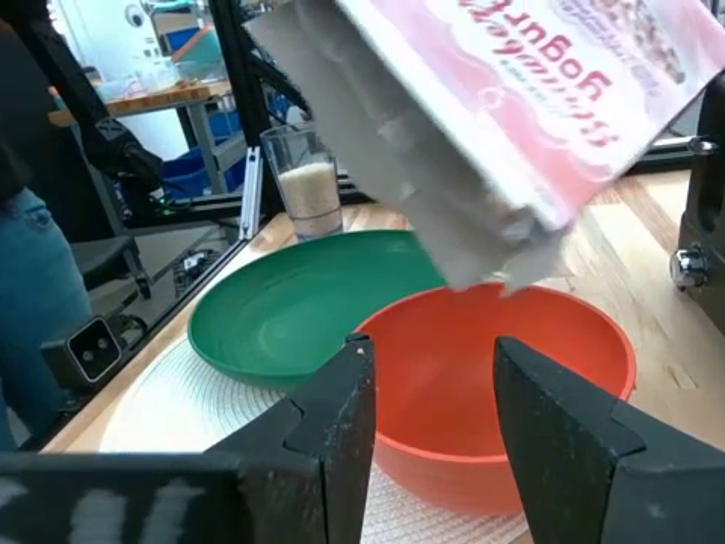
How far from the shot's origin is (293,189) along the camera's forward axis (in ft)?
1.99

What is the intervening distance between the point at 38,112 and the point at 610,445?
2.81 meters

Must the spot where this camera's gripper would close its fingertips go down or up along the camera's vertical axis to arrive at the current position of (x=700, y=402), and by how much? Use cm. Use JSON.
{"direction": "down", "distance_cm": 6.2}

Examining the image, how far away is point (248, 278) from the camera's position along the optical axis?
1.658 ft

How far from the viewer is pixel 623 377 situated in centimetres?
23.5

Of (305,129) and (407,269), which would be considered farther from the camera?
(305,129)

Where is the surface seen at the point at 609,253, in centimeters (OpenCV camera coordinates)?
(25.2, -1.9, 48.5)

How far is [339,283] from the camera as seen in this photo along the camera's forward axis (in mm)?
512

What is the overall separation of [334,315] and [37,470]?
430 mm

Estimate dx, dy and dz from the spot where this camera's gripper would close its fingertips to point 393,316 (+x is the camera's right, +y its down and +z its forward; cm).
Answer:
(0.4, 0.9, 19.9)

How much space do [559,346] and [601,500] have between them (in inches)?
9.77

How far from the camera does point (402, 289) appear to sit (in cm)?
47.7

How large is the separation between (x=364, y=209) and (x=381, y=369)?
0.49 meters

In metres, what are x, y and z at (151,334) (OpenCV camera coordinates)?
(-0.214, 0.064, 0.507)

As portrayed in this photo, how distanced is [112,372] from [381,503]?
302 mm

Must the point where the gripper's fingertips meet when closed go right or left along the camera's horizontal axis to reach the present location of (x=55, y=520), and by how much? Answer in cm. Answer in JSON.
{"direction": "left", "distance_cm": 3.8}

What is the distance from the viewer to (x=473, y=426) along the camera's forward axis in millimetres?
293

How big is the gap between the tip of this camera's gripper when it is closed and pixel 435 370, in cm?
21.6

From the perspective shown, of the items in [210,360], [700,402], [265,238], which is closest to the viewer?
[700,402]

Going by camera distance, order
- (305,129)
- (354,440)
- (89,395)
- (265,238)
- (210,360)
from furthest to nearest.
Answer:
1. (265,238)
2. (305,129)
3. (89,395)
4. (210,360)
5. (354,440)

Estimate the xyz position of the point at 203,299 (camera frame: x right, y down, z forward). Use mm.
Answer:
(-147, 26, 460)

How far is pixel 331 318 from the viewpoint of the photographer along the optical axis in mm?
460

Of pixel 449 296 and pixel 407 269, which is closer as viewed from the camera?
pixel 449 296

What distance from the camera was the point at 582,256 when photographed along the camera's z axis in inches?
19.36

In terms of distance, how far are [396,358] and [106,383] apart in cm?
28.9

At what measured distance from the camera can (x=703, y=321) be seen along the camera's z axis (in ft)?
1.18
